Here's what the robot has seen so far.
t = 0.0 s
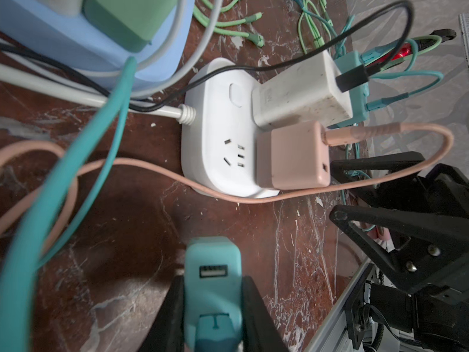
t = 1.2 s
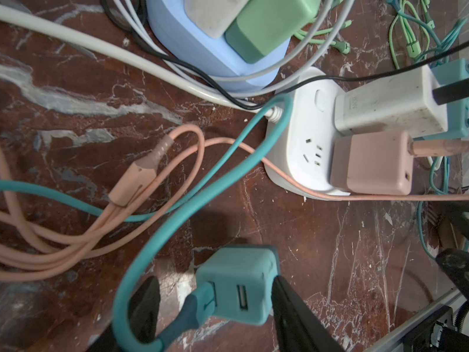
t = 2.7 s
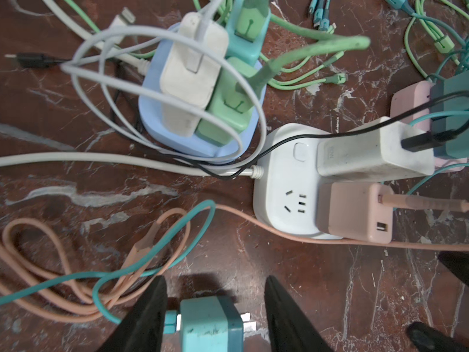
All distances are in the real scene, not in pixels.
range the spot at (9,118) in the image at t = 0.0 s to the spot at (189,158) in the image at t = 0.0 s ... 89mm
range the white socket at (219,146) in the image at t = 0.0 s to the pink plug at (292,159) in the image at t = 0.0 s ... 50mm
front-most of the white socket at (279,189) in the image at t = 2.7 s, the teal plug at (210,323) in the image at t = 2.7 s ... the teal plug
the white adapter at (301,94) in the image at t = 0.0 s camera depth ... 135mm
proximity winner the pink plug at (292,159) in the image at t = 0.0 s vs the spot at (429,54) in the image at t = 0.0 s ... the pink plug at (292,159) in the image at t = 0.0 s
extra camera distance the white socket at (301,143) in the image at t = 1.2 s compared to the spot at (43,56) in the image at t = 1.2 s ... 67mm
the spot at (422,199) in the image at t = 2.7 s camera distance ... 132mm
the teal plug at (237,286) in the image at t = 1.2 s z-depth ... 102mm
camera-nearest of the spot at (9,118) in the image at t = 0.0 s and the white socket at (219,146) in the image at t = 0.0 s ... the spot at (9,118) in the image at t = 0.0 s
